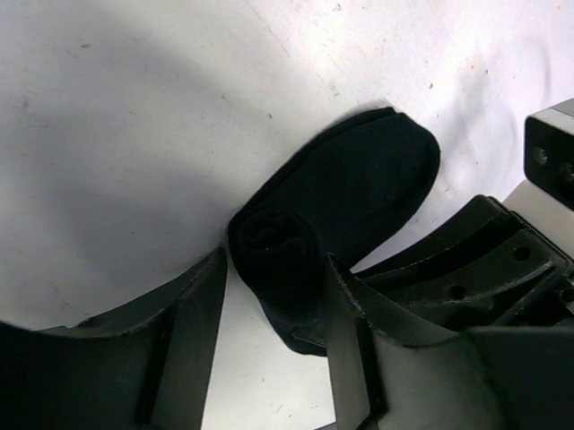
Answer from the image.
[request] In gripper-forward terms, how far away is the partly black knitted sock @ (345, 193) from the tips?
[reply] The partly black knitted sock @ (345, 193) lies ahead of the gripper tips, along the gripper axis, by 4.2 centimeters.
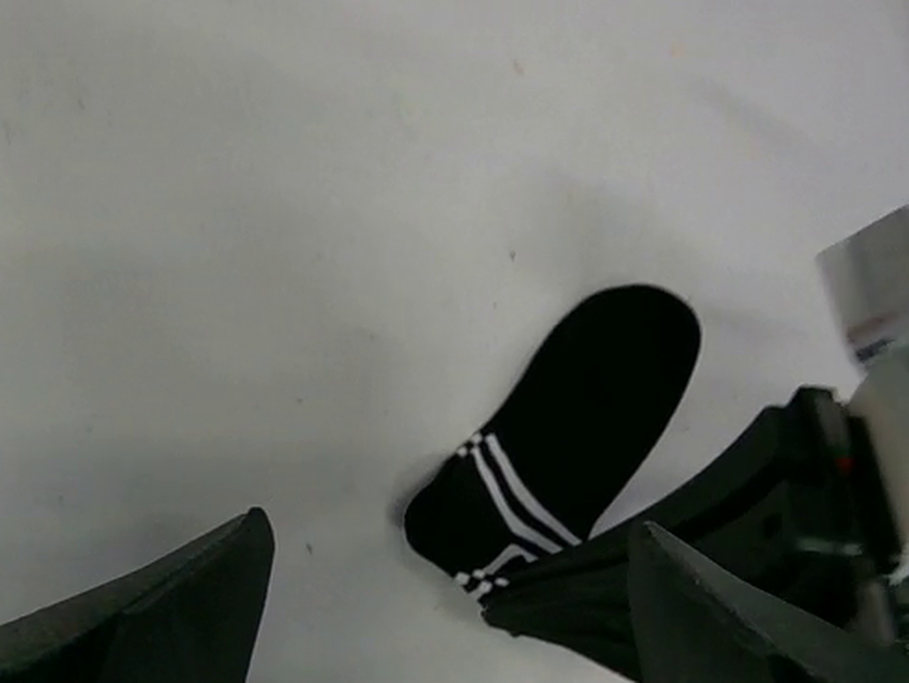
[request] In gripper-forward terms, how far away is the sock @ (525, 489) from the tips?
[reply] The sock @ (525, 489) lies ahead of the gripper tips, along the gripper axis, by 10.1 centimeters.
